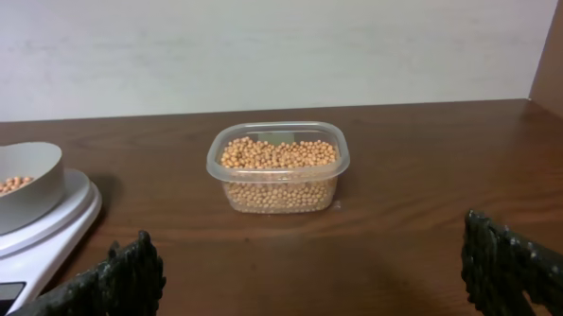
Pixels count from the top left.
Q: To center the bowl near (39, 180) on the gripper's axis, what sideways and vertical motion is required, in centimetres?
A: Aligning the claw with the bowl near (39, 180) in the gripper's own frame takes 25.6cm to the left and 8.4cm down.
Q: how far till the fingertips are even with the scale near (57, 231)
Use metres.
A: About 0.178m.
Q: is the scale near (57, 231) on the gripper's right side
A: No.
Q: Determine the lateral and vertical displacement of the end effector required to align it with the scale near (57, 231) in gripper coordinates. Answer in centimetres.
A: Move the gripper 25.5cm to the left and 14.4cm down.
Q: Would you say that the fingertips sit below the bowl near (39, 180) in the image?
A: Yes.
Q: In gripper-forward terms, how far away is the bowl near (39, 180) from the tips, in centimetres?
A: 18.2cm along the approach axis.
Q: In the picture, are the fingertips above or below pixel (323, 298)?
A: In the picture, the fingertips are above pixel (323, 298).
